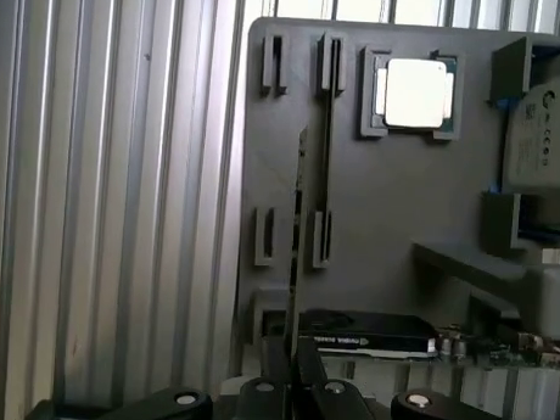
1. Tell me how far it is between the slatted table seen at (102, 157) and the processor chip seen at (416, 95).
8.2 inches
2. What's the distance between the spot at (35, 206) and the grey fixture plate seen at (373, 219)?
8.8 inches
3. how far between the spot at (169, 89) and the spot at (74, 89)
2.5 inches
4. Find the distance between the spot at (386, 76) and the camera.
12.0 inches
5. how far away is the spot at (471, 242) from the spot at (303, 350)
9.0 inches
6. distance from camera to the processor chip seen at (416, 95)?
12.1 inches
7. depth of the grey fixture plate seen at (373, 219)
12.7 inches
